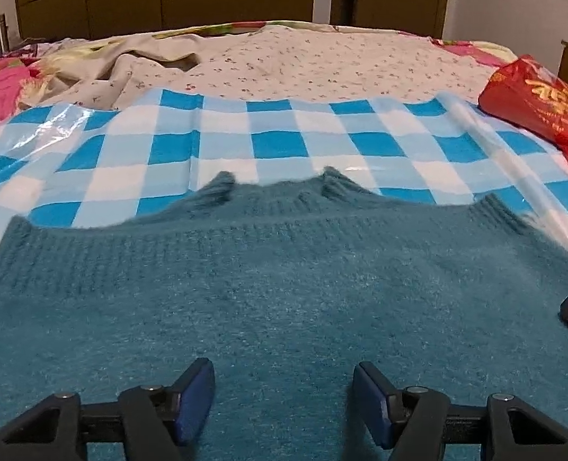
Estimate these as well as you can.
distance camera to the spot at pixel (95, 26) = 178.3 centimetres
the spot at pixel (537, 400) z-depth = 15.4 centimetres
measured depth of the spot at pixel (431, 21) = 248.9 centimetres
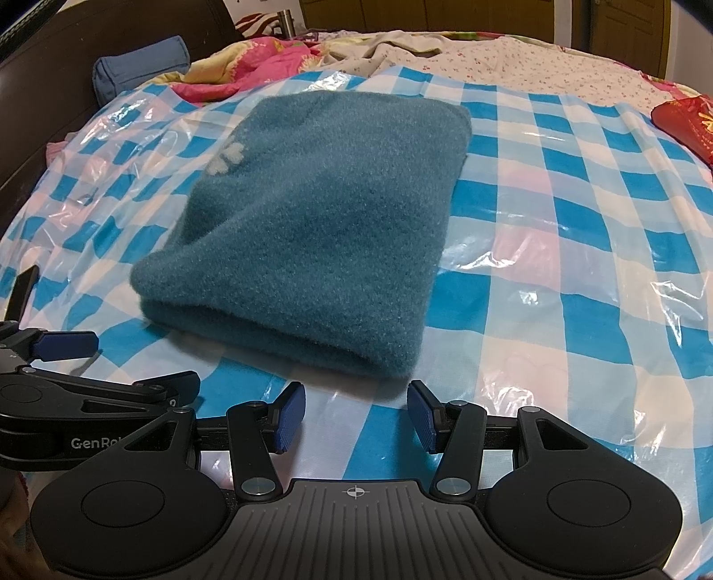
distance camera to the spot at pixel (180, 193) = 35.9 centimetres
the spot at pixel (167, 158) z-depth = 45.5 centimetres
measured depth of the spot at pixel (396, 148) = 20.0 centimetres
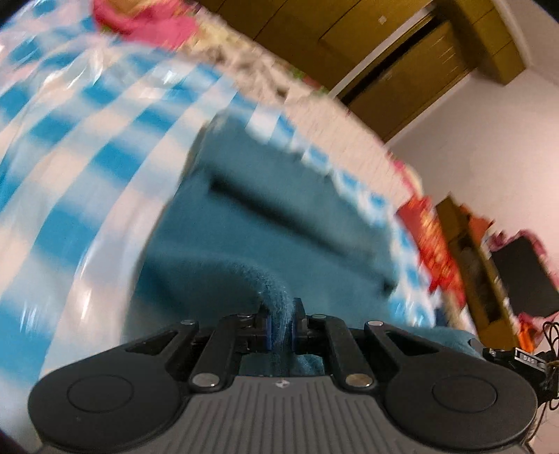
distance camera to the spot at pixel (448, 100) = 231.8 centimetres
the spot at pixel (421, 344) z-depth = 7.5 centimetres
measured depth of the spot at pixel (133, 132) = 27.2 centimetres
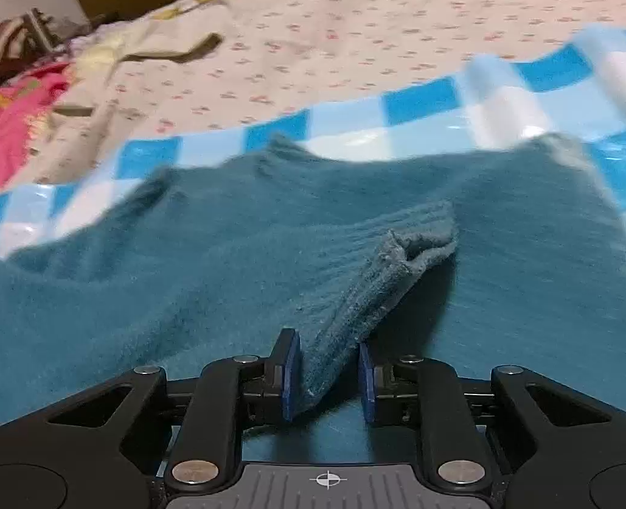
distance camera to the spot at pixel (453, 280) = 18.8 centimetres
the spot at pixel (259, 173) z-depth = 28.3 centimetres
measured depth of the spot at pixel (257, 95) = 39.4 centimetres
